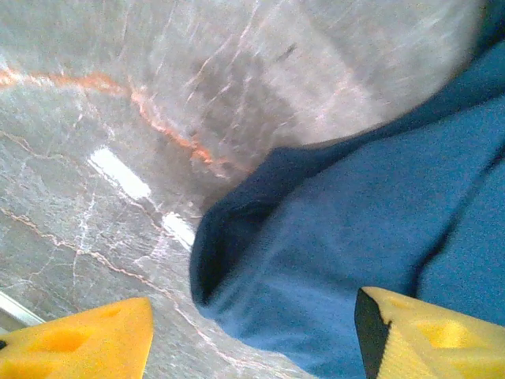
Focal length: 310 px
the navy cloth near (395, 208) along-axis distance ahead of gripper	5.7 cm
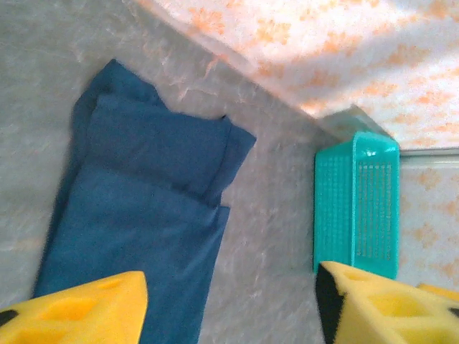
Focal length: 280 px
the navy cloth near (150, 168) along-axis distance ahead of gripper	24.6 cm
